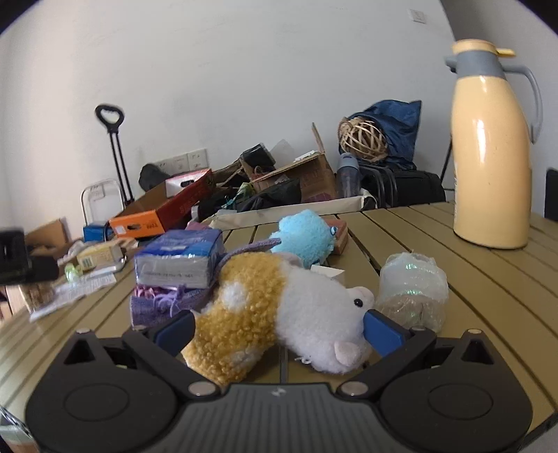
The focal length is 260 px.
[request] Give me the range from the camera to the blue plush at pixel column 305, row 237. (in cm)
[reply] Roughly 32.8 cm from the viewpoint.
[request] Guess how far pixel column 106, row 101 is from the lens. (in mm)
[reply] About 944 mm from the camera.
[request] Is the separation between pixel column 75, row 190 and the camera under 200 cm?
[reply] Yes.
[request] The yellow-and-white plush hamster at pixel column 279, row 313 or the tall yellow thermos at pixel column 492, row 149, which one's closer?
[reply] That would be the yellow-and-white plush hamster.
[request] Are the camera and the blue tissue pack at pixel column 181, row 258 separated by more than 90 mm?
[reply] Yes.
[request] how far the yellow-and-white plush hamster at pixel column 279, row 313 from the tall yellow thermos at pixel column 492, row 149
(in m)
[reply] approx 0.345 m
